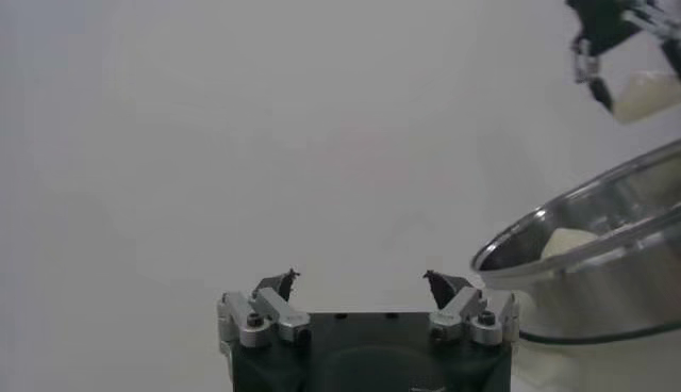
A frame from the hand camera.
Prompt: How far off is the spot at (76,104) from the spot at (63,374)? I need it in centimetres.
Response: Close to 42.2 centimetres.

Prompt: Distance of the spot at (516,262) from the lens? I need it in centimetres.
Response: The camera is 46.0 centimetres from the spot at (516,262).

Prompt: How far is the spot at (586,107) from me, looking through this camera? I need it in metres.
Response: It's about 0.739 metres away.

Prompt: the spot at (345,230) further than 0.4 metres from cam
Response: Yes.

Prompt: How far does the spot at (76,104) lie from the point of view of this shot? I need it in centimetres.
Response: I'd say 56.8 centimetres.

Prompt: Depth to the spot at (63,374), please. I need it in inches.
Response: It's 20.7 inches away.

